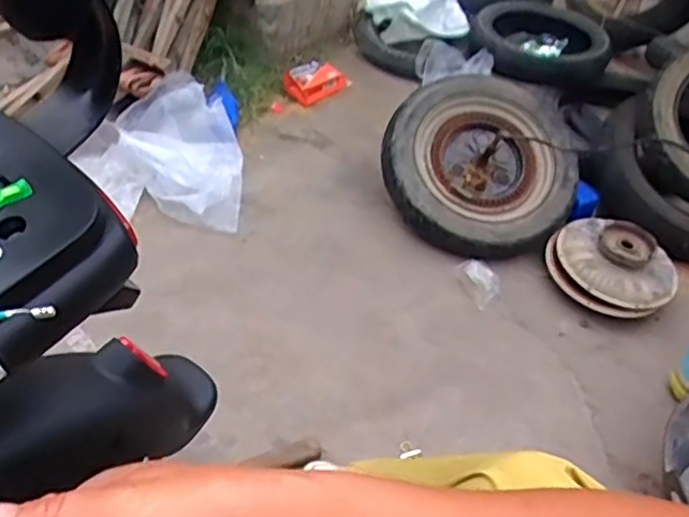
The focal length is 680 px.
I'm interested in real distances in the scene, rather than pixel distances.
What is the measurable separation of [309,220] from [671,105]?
77.8cm

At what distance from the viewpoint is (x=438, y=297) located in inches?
45.17

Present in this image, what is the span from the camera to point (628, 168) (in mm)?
1243

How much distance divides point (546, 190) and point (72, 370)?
95.1cm

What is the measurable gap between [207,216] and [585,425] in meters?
0.727

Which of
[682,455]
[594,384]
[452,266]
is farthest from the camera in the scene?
[452,266]

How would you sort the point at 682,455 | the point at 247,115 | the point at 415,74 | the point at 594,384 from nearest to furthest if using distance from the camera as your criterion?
the point at 682,455 < the point at 594,384 < the point at 247,115 < the point at 415,74

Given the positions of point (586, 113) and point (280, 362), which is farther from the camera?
point (586, 113)

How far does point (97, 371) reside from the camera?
0.493 metres

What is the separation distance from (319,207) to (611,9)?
118.9 centimetres

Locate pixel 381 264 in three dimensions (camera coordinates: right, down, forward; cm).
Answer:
(6.6, 1.0, 120.2)

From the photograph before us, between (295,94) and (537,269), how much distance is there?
671 millimetres

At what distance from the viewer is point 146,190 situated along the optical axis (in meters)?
1.269

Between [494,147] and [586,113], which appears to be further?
[586,113]

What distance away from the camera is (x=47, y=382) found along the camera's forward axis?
1.581 feet

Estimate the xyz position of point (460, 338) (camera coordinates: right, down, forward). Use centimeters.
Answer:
(18.9, 13.0, 109.9)

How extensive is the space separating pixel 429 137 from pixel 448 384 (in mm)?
462

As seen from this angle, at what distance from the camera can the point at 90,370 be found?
49.2 centimetres

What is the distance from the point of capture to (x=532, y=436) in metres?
0.988

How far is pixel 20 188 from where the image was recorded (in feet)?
0.987

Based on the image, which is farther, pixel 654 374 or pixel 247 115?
pixel 247 115

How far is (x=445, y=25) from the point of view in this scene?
67.20 inches

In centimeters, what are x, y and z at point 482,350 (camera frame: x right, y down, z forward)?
(22.1, 14.7, 108.5)
